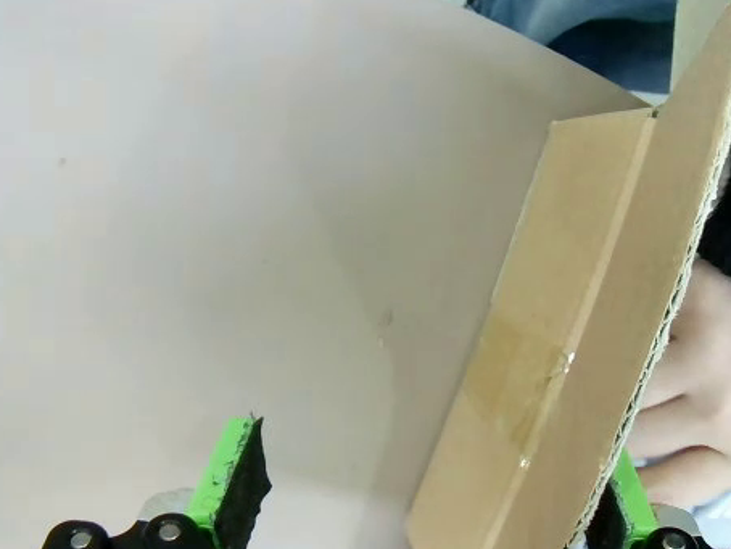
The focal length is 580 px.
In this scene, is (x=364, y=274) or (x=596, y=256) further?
(x=364, y=274)

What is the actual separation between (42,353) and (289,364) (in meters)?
0.140

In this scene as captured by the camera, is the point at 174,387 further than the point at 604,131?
Yes

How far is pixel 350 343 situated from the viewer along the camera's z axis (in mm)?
314

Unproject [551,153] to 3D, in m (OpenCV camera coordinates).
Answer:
(0.099, -0.065, 0.298)

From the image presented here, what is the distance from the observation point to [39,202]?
0.276 metres

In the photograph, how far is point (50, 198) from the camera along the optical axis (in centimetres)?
27.7

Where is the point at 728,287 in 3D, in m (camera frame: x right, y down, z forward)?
(0.127, 0.004, 0.177)

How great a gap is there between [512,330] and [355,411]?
10.1cm

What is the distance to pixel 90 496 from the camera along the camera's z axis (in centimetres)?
30.4

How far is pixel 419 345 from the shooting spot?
1.050ft

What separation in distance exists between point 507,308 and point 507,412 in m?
0.061

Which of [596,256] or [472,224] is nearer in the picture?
[596,256]

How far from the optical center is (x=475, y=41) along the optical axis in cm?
29.7

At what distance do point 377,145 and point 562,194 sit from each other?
9.8 centimetres

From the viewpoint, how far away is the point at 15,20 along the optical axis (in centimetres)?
25.7

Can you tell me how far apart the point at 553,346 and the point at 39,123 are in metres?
0.277

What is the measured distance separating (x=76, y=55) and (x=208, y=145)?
0.090 meters

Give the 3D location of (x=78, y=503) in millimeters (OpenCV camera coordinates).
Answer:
(-174, 135, 304)

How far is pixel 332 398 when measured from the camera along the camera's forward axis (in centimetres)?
31.7

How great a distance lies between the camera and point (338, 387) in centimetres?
31.7
